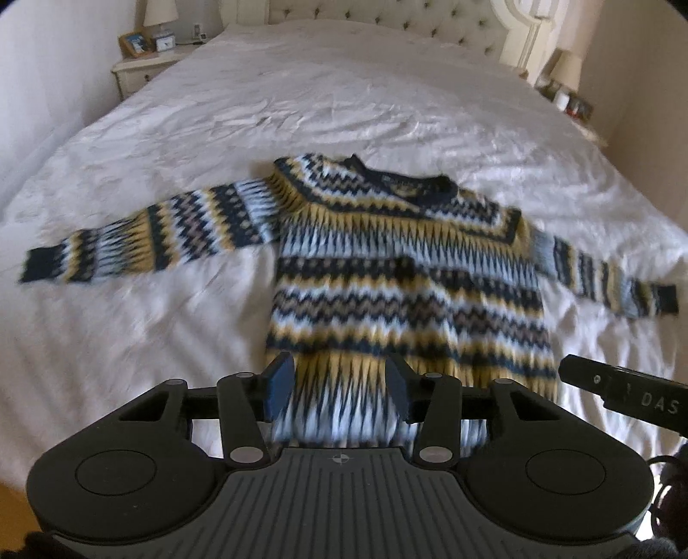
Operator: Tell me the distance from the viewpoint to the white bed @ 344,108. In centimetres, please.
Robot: Approximately 66.8 centimetres
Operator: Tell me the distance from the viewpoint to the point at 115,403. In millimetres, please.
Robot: Approximately 242 millimetres
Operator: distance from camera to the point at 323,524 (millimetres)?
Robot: Approximately 43 millimetres
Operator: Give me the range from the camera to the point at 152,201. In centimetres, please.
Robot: Approximately 40.8 centimetres
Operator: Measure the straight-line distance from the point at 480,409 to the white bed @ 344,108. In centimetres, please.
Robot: Approximately 73.9 centimetres
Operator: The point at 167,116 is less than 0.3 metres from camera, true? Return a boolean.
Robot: False
